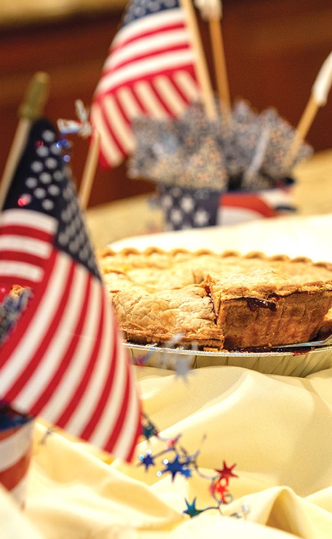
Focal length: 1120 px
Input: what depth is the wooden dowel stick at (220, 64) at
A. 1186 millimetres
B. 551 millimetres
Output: A.
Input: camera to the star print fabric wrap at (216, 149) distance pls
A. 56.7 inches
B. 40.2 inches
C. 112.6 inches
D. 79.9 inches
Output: B.
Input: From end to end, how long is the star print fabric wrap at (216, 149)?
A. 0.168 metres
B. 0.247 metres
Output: A.
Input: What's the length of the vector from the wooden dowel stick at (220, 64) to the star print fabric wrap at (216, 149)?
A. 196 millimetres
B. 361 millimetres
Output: A.
